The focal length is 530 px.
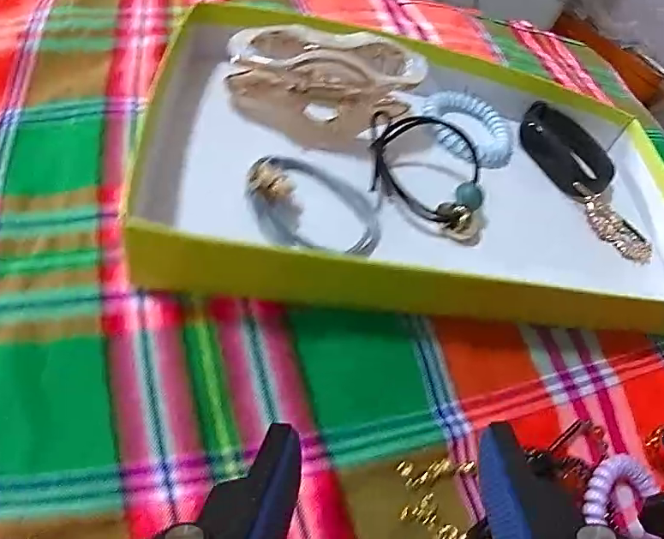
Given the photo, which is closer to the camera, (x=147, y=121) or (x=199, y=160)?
(x=147, y=121)

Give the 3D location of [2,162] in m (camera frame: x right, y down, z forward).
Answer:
(-0.140, -0.047, 0.189)

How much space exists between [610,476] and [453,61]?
224 mm

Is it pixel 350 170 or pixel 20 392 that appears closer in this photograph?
pixel 20 392

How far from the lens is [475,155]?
23.1 centimetres

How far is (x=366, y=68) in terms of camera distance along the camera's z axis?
21.5cm

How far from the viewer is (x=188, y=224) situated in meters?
0.193

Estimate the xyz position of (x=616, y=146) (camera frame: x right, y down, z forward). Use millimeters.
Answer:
(189, -86, 311)

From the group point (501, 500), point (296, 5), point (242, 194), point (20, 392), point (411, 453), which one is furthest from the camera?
point (296, 5)

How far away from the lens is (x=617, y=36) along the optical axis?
3.207 feet

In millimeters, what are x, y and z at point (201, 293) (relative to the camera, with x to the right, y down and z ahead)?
(-45, 8, 178)

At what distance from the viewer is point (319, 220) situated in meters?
0.210

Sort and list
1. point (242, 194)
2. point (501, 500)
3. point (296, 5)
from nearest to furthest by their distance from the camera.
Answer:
point (501, 500), point (242, 194), point (296, 5)

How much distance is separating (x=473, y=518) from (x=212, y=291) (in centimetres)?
11.8

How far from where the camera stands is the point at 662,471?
18.8 centimetres

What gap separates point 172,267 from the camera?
165 mm

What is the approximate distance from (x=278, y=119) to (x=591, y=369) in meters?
0.180

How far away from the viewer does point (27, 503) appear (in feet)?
0.410

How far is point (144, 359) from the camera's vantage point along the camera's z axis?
0.534 ft

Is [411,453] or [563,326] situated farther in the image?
[563,326]

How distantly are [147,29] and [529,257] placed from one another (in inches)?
9.19

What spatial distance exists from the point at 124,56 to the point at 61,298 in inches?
5.56

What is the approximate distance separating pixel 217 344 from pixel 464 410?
91 millimetres
